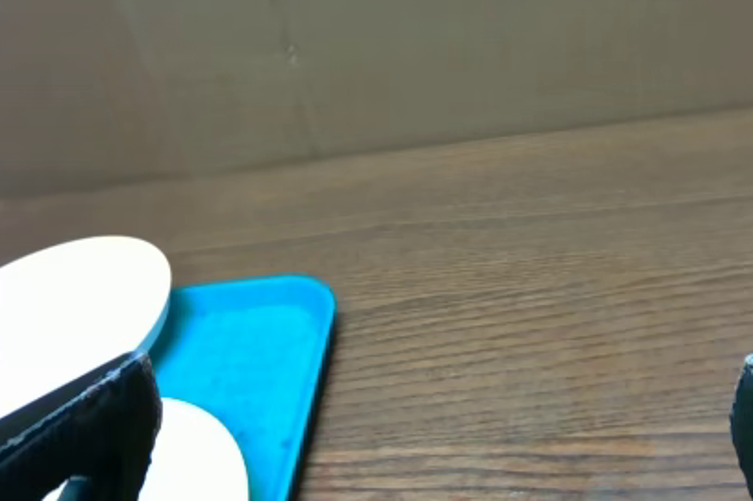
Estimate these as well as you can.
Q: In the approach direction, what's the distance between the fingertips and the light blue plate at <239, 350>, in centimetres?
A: 22.8 centimeters
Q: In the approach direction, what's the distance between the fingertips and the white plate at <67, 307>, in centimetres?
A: 28.0 centimeters
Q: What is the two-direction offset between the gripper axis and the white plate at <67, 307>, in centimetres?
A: 27.7 centimeters to the left, then 20.5 centimeters down
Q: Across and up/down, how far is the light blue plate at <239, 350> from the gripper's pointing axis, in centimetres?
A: 13.2 centimeters to the left, then 19.7 centimeters down
